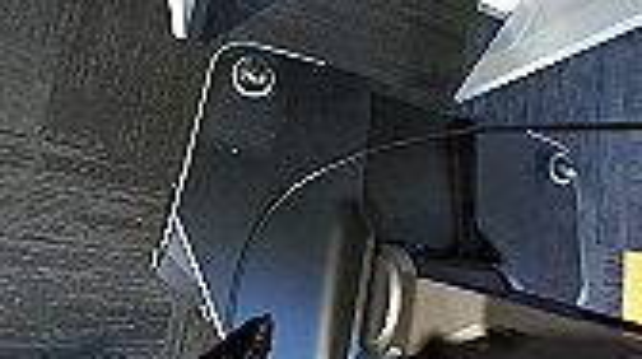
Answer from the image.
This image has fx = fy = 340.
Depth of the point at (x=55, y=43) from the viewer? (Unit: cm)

Roughly 62.3 cm

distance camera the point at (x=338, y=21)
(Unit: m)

Roughly 0.791 m

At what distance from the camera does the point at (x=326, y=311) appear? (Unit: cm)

Roughly 41.8 cm

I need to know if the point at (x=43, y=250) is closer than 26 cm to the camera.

No

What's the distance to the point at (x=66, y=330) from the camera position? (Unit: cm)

Roughly 63.0 cm

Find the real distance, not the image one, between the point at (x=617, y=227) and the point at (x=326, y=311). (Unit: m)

Roughly 1.085 m

